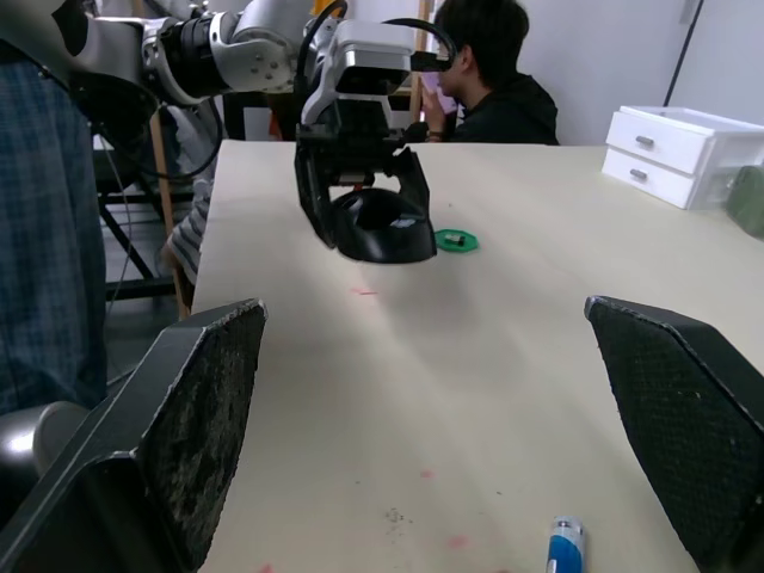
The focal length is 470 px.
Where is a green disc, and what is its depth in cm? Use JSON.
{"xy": [453, 240], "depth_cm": 46.9}
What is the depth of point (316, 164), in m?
0.302
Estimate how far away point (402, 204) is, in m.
0.287
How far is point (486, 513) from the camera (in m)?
0.210
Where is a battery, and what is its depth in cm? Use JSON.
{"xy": [564, 544], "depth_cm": 19.7}
